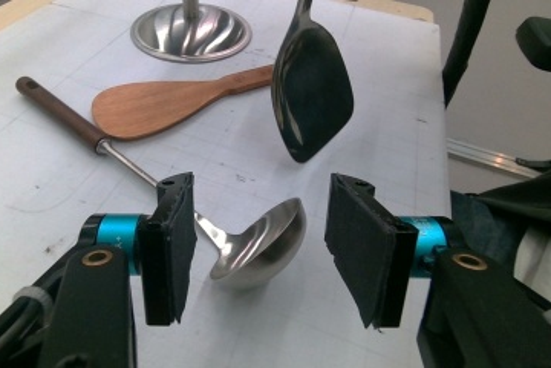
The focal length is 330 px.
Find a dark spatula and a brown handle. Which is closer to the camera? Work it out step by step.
Dark spatula: pixel (312, 86), depth ≈ 24.5 cm
Brown handle: pixel (58, 114), depth ≈ 28.6 cm
Compare the depths: 24.5 < 28.6
Closer to the camera: dark spatula
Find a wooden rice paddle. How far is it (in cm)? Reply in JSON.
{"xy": [158, 106], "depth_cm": 31.0}
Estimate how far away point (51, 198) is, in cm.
24.8
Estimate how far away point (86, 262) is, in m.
0.07
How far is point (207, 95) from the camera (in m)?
0.32
